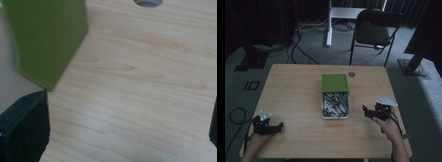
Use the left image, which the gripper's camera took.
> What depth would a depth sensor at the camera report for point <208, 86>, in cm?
24.4
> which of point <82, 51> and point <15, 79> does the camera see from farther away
point <82, 51>
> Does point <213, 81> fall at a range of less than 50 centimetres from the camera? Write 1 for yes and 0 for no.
1
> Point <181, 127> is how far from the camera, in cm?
21.0
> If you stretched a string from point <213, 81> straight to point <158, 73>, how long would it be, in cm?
6.5
